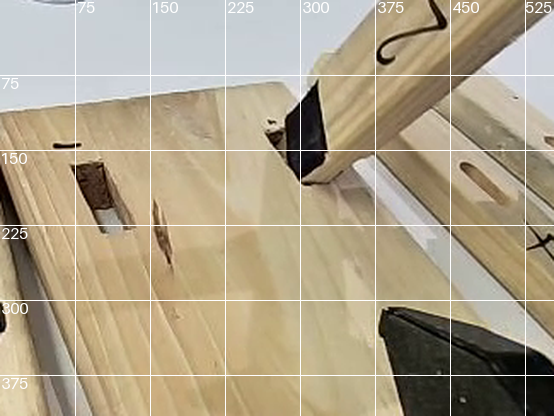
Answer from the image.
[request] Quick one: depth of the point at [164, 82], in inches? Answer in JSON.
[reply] {"estimate_in": 11.2}
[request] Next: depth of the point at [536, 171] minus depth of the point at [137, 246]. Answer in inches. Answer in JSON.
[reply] {"estimate_in": 5.5}
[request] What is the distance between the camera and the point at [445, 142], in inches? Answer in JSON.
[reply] {"estimate_in": 11.1}
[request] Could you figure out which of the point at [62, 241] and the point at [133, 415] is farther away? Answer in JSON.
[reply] {"estimate": "point at [62, 241]"}
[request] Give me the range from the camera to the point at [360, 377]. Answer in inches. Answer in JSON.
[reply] {"estimate_in": 6.4}
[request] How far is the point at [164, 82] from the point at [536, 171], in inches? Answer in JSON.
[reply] {"estimate_in": 8.2}
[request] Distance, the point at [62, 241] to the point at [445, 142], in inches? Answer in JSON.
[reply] {"estimate_in": 7.8}
